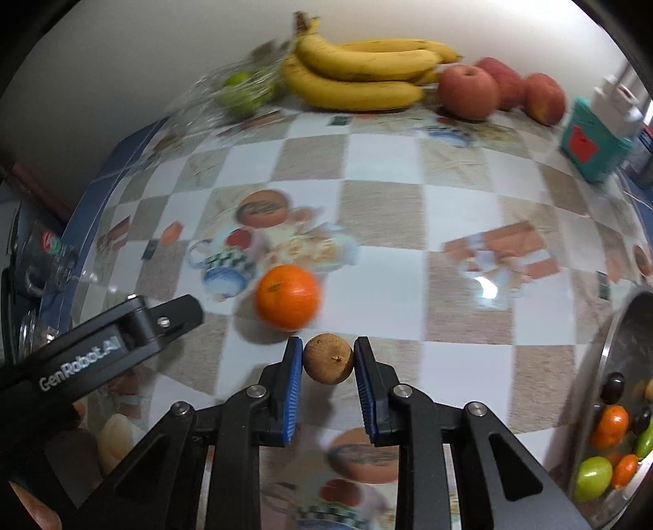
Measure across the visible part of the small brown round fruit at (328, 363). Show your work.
Real span ~ 2.5 cm
Opposite edges: (328, 333), (328, 384)
Span in the image = 384 - 333 = 51 px
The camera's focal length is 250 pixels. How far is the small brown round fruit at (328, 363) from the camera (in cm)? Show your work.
Depth = focal length * real span / span in the image = 250 * 2.5 / 51 = 12.3 cm
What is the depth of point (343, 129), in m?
0.220
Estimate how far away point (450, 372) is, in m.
0.132
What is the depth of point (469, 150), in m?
0.186
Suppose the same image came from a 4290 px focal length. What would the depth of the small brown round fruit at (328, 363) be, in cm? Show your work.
Depth = focal length * real span / span in the image = 4290 * 2.5 / 51 = 210.3 cm
